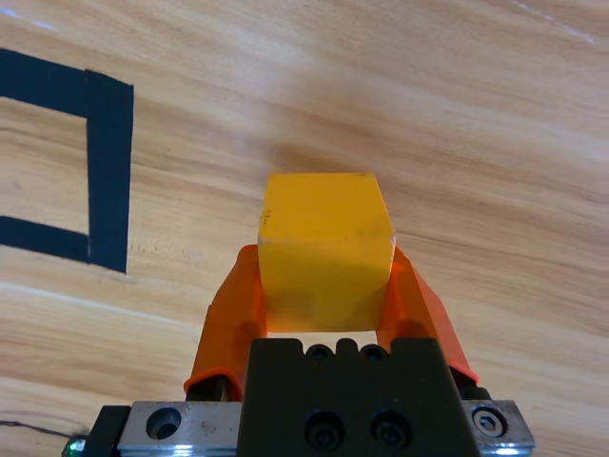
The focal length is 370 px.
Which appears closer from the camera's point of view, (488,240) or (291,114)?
(291,114)

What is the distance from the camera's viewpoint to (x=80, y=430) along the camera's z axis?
0.952ft

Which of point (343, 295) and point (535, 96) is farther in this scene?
point (535, 96)

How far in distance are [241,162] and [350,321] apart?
87 mm

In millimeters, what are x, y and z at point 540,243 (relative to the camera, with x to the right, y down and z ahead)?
(120, 3, 187)

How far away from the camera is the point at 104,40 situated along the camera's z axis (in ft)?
0.472

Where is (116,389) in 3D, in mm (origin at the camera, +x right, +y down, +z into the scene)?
(-133, 108, 261)

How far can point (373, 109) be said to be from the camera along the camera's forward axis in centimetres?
15.5

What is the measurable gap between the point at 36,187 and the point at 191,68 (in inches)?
3.93

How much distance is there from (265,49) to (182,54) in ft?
0.109

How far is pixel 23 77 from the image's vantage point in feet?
0.499

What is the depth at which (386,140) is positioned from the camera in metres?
0.162

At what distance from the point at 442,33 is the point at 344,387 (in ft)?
0.435

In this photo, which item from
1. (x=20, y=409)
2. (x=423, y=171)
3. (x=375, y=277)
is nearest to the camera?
(x=375, y=277)

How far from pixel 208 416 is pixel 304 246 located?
2.00 inches

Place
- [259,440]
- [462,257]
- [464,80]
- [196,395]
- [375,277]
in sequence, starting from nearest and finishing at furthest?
[259,440] → [196,395] → [375,277] → [464,80] → [462,257]

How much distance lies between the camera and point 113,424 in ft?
0.253

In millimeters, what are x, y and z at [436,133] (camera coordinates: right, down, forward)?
(57, -44, 160)

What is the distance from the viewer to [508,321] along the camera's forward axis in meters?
0.216

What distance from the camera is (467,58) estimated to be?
0.471 ft

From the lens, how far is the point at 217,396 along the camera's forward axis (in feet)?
0.280

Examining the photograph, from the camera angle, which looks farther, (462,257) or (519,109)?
(462,257)

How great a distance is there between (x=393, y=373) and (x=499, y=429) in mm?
26
